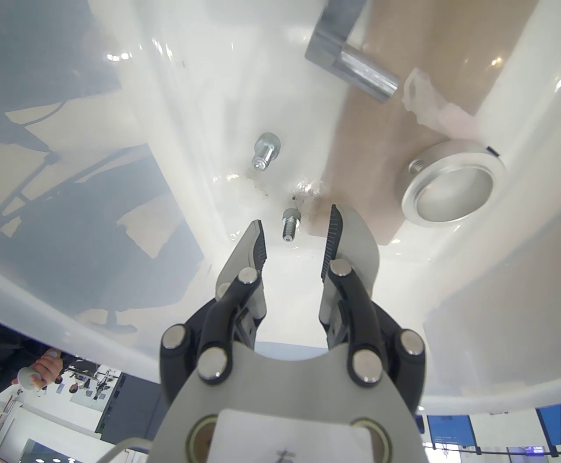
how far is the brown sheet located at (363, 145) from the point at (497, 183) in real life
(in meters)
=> 0.070
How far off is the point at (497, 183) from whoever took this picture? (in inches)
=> 4.1
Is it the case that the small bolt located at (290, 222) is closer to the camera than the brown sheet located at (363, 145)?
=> No.
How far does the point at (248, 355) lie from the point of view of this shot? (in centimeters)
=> 6.1
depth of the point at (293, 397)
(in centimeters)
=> 5.2
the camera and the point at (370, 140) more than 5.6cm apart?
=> Yes.
